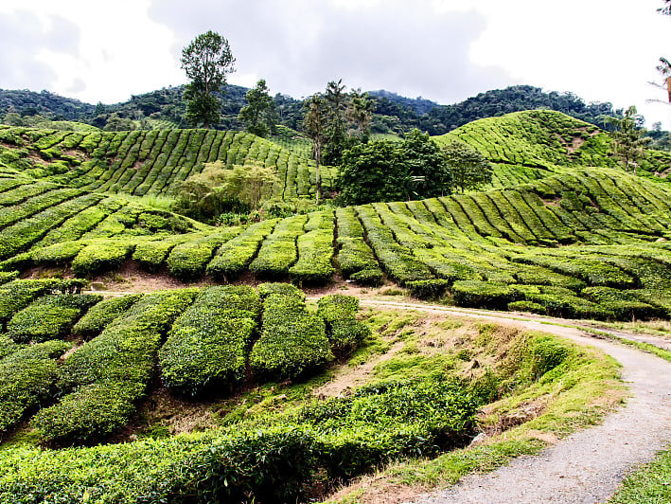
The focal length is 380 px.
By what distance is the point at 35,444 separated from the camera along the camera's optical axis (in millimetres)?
7612

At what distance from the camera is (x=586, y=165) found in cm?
6138

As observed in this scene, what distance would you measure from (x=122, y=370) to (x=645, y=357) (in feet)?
38.1

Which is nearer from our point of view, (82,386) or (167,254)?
(82,386)

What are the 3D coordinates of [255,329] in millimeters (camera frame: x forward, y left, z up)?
(11070, 2330, -2241)

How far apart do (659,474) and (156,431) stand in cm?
849

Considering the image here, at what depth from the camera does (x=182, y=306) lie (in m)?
12.2

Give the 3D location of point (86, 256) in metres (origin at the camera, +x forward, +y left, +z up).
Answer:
(15.95, 10.24, -0.17)

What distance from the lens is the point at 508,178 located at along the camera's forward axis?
2064 inches

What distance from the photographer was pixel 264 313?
465 inches

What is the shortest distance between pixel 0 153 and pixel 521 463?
154 feet

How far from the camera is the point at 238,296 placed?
41.6 feet

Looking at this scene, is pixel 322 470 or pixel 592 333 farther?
pixel 592 333

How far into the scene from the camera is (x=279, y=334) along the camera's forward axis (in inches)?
413

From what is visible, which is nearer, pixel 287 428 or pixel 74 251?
pixel 287 428

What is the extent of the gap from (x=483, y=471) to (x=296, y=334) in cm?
686

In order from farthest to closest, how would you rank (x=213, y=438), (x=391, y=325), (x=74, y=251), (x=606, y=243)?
(x=606, y=243) → (x=74, y=251) → (x=391, y=325) → (x=213, y=438)

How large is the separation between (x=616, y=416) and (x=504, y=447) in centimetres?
189

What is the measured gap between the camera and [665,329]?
394 inches

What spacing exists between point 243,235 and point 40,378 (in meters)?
12.6

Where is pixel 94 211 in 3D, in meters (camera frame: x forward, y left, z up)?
(22.12, 13.78, 2.30)

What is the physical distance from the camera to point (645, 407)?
17.4ft

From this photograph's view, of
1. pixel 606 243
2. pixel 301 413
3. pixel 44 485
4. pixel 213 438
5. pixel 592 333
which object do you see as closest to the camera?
pixel 44 485
